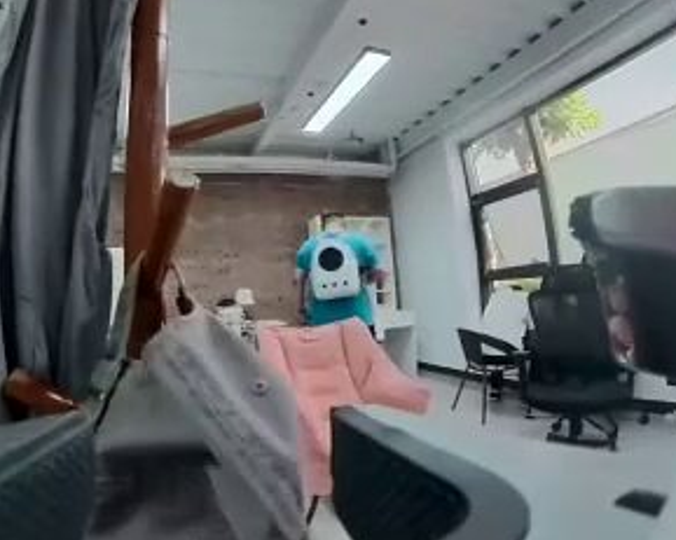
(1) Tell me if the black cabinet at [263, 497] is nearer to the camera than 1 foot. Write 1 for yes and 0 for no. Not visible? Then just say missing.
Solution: missing
